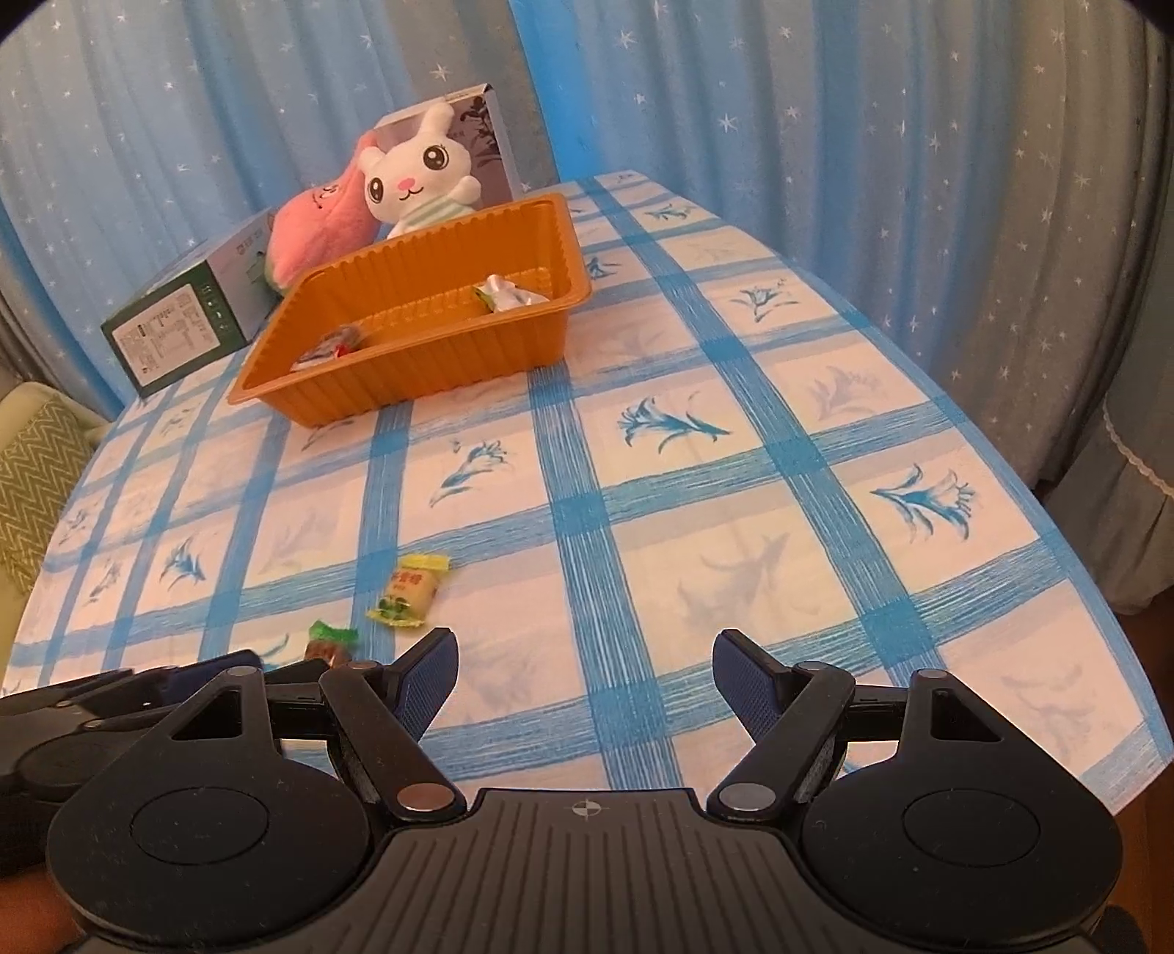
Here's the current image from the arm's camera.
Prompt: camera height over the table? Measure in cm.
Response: 21.0

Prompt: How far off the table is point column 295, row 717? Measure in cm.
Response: 13.9

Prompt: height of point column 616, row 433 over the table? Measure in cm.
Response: 0.0

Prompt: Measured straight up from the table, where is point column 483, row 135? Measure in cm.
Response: 12.8

